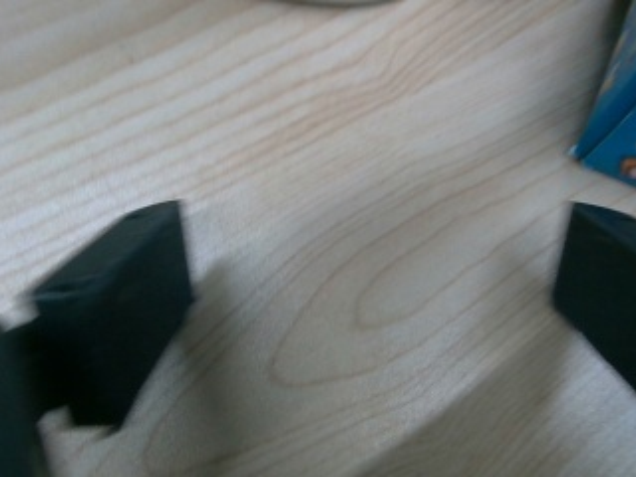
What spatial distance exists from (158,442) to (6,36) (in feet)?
0.431

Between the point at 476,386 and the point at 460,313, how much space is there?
1.6cm

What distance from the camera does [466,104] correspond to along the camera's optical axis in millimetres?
121

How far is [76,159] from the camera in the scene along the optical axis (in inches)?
4.67

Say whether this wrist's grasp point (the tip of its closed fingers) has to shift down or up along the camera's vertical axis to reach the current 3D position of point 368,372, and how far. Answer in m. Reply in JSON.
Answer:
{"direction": "down", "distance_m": 0.027}

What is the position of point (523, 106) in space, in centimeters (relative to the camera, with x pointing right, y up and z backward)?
(5.9, 3.8, -12.0)

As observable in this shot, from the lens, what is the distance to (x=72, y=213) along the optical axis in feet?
0.367

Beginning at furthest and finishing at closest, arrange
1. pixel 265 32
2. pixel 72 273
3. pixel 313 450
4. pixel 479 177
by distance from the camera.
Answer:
pixel 265 32, pixel 479 177, pixel 313 450, pixel 72 273

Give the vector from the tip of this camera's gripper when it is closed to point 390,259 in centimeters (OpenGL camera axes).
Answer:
(0.1, -0.3, 0.8)

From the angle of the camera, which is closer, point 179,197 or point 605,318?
point 605,318

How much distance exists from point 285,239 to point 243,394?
3.7 centimetres

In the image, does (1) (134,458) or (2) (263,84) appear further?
(2) (263,84)

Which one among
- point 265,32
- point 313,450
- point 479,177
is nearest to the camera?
point 313,450

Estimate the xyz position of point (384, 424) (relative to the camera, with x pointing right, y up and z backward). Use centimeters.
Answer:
(1.4, -3.8, -8.8)

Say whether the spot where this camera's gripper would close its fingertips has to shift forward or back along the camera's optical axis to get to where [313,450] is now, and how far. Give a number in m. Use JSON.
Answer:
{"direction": "back", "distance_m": 0.024}

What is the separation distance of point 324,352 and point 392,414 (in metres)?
0.019

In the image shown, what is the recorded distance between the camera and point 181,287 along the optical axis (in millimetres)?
86

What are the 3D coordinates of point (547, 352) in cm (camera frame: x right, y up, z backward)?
(5.1, -2.5, -9.2)

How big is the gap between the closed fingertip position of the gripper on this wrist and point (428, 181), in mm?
21

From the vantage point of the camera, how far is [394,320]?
0.097 metres

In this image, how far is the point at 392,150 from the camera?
116 mm

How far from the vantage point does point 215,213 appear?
0.110m

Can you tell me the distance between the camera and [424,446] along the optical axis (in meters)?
0.086

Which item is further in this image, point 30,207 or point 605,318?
point 30,207

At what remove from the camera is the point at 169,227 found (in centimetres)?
8.2

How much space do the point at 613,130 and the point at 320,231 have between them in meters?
0.073

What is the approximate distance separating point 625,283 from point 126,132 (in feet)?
0.401
